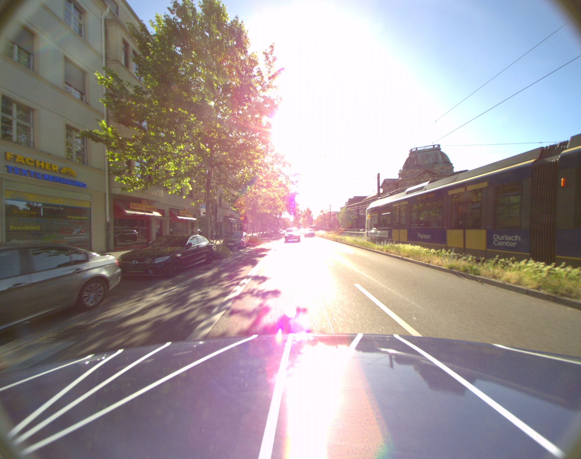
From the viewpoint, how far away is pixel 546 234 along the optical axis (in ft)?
15.5

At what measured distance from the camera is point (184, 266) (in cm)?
775

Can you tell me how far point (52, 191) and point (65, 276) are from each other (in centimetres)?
955

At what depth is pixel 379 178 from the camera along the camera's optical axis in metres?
22.4

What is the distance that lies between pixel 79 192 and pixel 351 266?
47.1 feet

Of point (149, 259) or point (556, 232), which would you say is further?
point (149, 259)

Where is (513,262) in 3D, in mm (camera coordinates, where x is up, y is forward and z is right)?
(-749, 4985, 5411)

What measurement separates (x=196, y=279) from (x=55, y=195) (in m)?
8.92

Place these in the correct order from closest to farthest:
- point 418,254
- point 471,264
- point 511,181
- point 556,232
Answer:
1. point 556,232
2. point 511,181
3. point 471,264
4. point 418,254

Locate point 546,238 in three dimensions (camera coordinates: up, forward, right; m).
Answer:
(-0.15, 4.74, 5.92)

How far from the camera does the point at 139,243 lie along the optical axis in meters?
18.0

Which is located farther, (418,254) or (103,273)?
(418,254)

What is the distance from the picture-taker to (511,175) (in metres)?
5.54

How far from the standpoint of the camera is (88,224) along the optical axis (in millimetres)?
11316

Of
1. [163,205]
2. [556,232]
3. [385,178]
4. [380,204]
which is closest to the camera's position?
[556,232]

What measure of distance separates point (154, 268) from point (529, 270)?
1011 cm

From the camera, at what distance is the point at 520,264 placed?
209 inches

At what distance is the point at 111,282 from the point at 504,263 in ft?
32.4

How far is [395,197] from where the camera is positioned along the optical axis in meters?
12.0

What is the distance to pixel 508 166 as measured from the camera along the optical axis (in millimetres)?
5749

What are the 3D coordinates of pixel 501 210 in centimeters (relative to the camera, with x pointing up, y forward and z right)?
(60, 574, 591)

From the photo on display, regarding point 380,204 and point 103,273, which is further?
point 380,204

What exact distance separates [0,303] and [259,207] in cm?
2475
